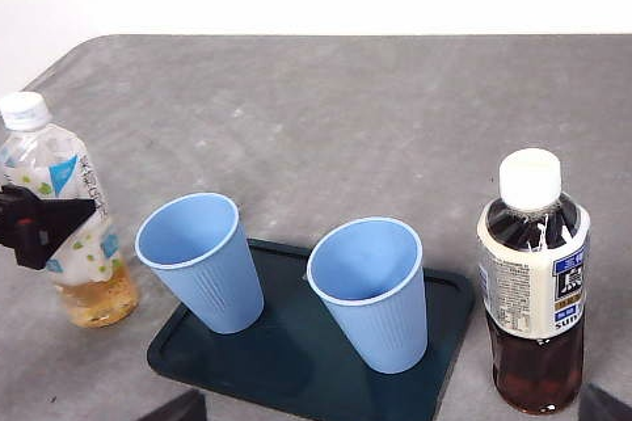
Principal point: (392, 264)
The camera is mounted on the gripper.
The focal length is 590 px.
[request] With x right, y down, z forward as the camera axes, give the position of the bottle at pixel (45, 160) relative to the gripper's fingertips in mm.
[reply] (-264, -109, 328)
